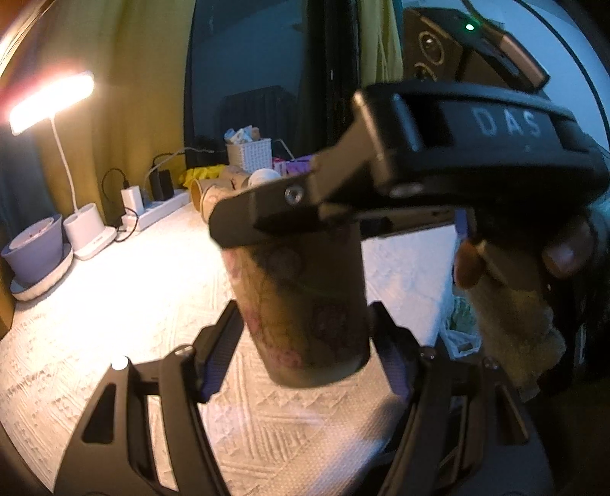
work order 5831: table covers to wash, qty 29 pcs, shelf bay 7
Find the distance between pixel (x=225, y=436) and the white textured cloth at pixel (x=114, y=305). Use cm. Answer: 21.0
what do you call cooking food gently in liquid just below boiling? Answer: simmering
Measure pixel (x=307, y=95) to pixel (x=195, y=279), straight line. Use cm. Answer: 119.9
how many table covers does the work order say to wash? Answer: the work order says 29 pcs.
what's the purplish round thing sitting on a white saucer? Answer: a plant pot
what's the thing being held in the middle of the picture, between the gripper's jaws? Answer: it's a paper cup with a faded pink pattern.
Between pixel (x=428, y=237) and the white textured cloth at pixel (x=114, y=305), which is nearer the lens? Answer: white textured cloth at pixel (x=114, y=305)
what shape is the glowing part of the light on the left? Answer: it's a long, narrow bar.
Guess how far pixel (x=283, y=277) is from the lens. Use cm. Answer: 8.0
